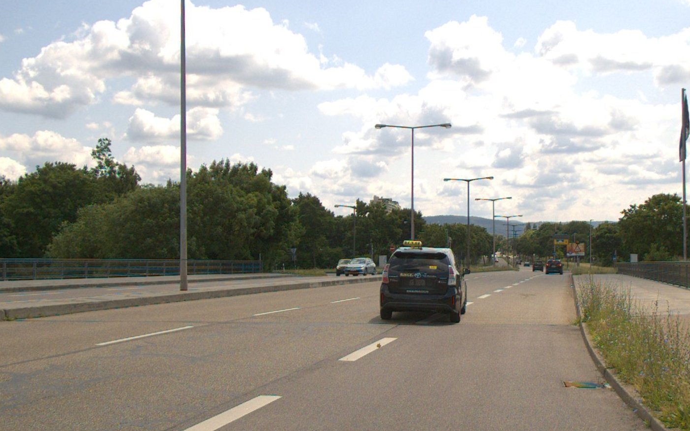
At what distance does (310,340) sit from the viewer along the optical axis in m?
13.4

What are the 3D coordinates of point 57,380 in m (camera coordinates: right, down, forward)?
(-3.19, 1.75, 9.02)

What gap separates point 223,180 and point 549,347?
55.6 meters

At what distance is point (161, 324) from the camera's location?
1529 cm

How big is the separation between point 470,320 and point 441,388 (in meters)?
8.68

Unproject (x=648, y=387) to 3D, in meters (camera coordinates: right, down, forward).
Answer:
(3.11, 1.68, 7.94)

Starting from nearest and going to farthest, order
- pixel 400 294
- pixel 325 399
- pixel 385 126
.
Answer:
pixel 325 399, pixel 400 294, pixel 385 126

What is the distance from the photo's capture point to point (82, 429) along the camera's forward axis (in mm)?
6723

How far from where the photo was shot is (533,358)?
11.4 meters

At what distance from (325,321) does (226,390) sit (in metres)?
7.97

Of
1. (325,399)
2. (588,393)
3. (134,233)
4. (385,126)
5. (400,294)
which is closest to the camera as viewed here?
(325,399)

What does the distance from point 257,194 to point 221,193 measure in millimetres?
5671

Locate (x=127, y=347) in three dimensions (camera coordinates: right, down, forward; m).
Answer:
(-3.17, 1.85, 11.83)

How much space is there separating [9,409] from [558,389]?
5745 mm

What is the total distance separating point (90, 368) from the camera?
9.88 metres

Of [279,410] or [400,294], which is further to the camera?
[400,294]

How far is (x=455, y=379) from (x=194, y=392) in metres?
3.11

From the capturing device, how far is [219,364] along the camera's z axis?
10.5 metres

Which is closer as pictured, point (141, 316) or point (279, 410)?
point (279, 410)

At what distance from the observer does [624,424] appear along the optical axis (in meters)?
7.09

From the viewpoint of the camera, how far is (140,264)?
2405 inches

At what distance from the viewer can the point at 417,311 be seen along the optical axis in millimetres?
16719

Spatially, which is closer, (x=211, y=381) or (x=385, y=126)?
(x=211, y=381)
